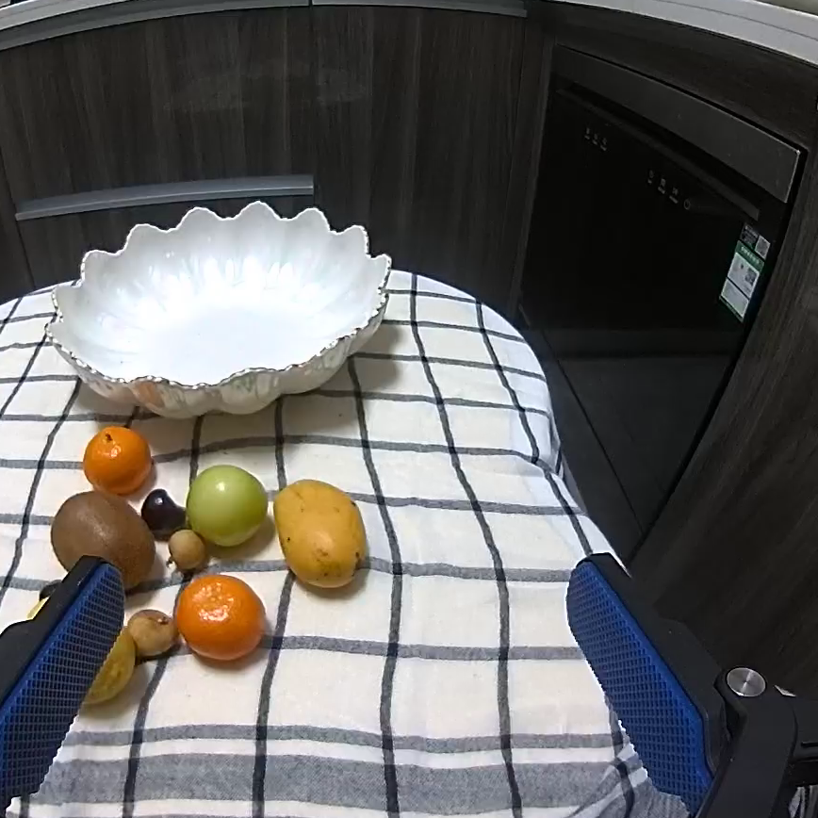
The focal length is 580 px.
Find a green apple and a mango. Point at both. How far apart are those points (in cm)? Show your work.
Green apple: at (226, 504), depth: about 32.2 cm
Mango: at (319, 533), depth: about 30.9 cm
Offset across the image: about 5.5 cm
Depth offset = 32.2 - 30.9 = 1.3 cm
Total distance = sqrt(offset across the image^2 + depth offset^2) = sqrt(5.5^2 + 1.3^2) = 5.7 cm
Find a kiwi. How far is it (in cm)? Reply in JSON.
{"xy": [99, 538], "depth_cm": 28.9}
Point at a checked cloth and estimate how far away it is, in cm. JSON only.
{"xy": [429, 593], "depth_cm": 31.6}
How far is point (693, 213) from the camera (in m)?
0.52
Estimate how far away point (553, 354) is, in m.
0.98
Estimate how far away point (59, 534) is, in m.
0.29
